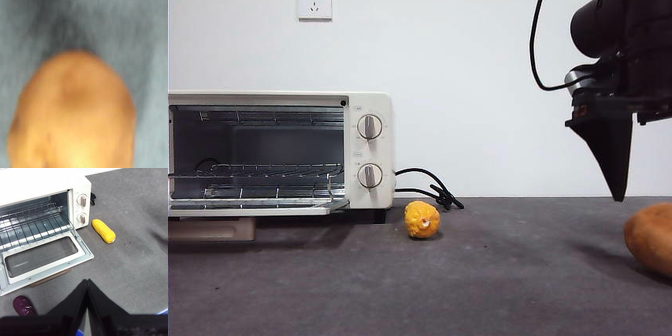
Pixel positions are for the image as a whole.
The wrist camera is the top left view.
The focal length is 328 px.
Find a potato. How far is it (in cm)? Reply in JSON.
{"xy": [73, 148], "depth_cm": 13.9}
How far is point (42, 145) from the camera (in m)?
0.145
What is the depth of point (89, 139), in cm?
13.9
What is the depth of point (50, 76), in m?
0.149
